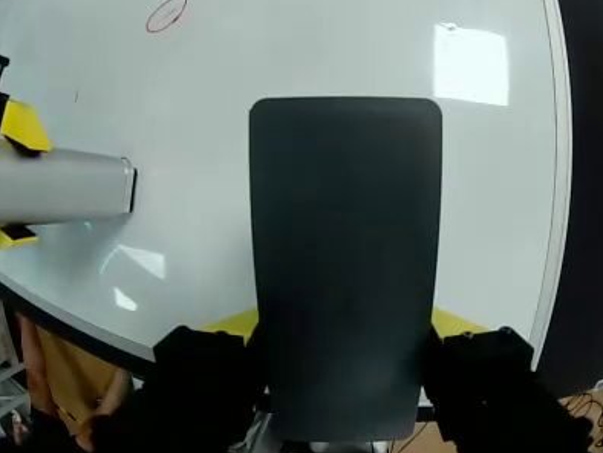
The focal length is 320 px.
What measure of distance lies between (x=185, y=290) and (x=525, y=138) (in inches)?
11.51

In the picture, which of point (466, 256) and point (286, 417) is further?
point (466, 256)

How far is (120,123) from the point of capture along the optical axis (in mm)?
243

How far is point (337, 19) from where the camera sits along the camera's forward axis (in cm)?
20.2

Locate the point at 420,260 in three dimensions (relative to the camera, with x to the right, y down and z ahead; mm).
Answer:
(33, 10, 86)

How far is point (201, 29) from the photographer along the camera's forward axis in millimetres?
220

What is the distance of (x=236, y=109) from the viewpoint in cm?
22.4

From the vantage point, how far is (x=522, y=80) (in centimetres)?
18.4

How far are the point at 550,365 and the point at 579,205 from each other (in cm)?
14.8

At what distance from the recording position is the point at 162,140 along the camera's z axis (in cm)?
23.7

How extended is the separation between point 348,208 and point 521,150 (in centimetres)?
19.1

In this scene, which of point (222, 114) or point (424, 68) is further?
point (222, 114)

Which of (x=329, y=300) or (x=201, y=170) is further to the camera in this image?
(x=201, y=170)

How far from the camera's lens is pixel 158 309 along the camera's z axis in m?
0.260

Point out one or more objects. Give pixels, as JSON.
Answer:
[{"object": "probe", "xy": [19, 187]}]

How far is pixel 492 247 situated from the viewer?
0.207 metres

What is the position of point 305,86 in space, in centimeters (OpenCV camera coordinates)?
(0.1, -9.9, 21.4)

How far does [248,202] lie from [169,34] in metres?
0.165
